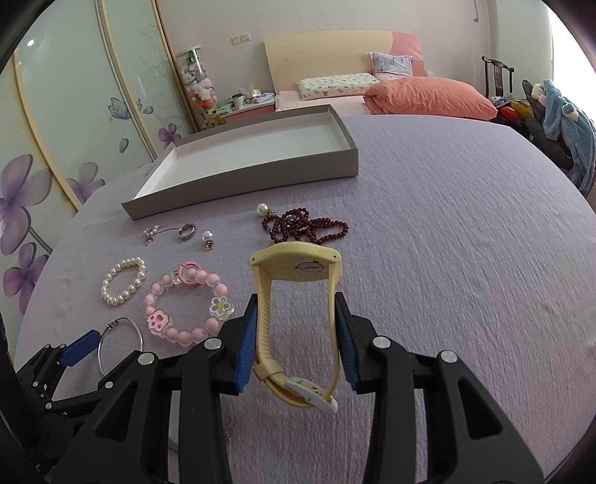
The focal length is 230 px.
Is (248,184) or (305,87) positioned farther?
(305,87)

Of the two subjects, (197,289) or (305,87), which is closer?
(197,289)

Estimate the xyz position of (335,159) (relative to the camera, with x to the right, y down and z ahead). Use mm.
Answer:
(40, -87, 232)

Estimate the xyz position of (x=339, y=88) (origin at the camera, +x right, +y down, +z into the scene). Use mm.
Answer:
(317, -1163, 1436)

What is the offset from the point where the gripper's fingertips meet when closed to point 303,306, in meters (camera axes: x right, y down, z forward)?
(0.003, 0.009, 0.030)

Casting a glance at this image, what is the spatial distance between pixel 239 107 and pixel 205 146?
1653 mm

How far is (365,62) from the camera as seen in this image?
1.562 m

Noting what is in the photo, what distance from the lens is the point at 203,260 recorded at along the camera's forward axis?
0.677 ft

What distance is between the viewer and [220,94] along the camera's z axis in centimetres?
181.6

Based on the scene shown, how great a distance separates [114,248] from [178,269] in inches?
6.65

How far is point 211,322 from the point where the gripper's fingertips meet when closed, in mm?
72

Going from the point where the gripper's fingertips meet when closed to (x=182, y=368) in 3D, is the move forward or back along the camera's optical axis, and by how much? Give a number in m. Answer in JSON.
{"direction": "back", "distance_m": 0.065}

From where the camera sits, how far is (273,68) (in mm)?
1618

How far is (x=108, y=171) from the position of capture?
3.120 ft

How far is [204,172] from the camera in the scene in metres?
0.327

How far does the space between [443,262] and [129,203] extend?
1.243 ft

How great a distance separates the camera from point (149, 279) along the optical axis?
202 millimetres

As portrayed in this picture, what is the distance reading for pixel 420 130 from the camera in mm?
320

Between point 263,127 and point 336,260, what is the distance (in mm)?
361

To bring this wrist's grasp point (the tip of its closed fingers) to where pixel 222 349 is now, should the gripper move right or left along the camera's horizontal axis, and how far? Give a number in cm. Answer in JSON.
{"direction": "left", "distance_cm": 2.7}

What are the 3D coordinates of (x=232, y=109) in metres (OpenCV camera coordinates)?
(-0.568, -1.151, 1.707)

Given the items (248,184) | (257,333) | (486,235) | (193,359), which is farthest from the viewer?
(248,184)

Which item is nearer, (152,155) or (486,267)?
(486,267)

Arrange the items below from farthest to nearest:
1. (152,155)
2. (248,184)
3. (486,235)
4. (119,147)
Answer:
1. (152,155)
2. (119,147)
3. (248,184)
4. (486,235)

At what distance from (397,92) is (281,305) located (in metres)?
1.147

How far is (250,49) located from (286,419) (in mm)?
2370

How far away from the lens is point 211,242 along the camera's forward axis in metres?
0.215
